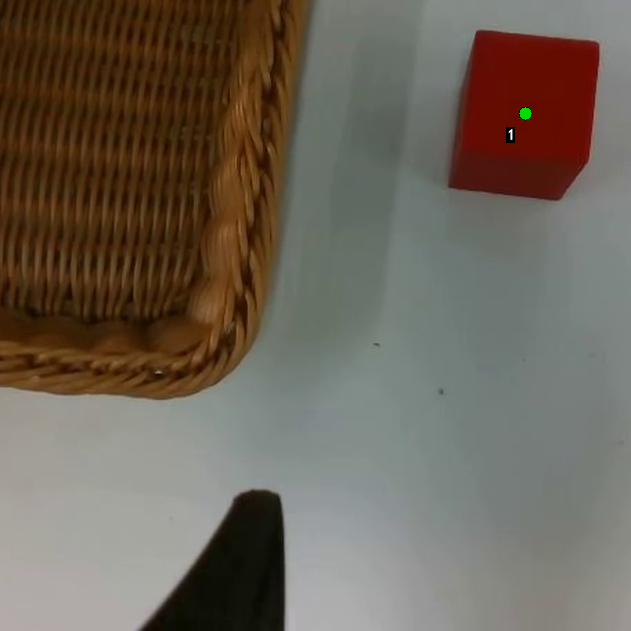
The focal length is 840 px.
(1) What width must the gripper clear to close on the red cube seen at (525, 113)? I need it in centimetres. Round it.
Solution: Approx. 5 cm
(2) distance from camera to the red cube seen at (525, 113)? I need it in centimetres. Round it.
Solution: Approx. 33 cm
